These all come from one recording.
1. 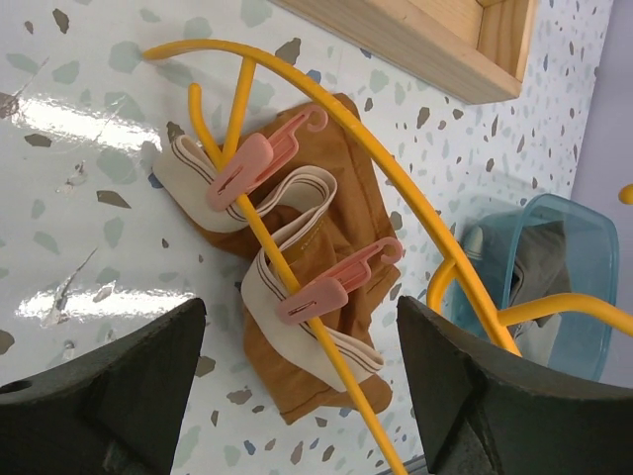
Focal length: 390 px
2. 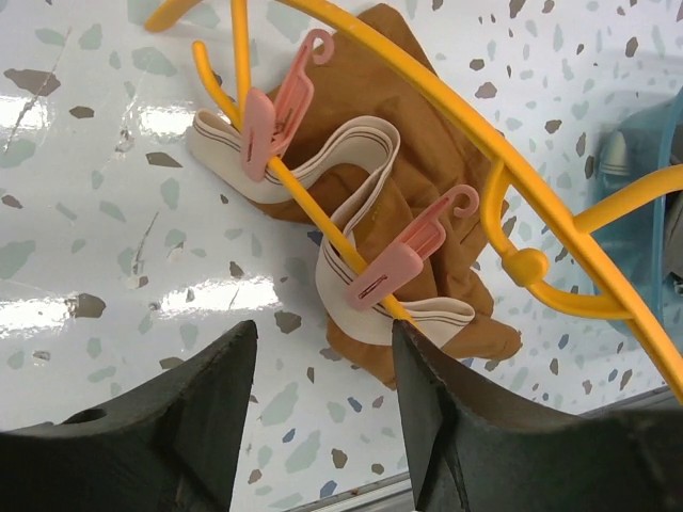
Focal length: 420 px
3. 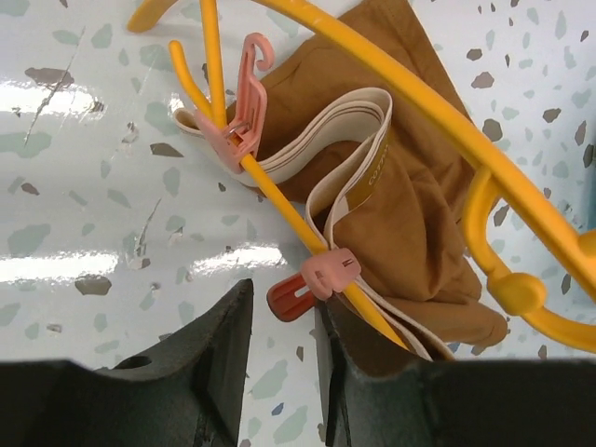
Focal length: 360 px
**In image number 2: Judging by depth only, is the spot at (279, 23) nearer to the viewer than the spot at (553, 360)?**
Yes.

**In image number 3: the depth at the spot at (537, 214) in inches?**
3.5 inches.

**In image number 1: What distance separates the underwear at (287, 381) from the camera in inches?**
10.0 inches.

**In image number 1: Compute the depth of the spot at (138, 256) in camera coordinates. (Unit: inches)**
8.9 inches.

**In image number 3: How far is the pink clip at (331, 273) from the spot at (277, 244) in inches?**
4.6 inches.

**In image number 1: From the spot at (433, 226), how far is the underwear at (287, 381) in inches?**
6.2 inches.

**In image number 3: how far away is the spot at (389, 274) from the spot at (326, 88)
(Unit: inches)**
4.7 inches.

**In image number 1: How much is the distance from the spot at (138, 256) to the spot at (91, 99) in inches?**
3.5 inches.

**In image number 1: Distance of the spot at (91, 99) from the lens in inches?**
7.8 inches.

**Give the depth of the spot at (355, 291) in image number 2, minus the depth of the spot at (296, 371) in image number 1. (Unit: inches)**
-2.0 inches.

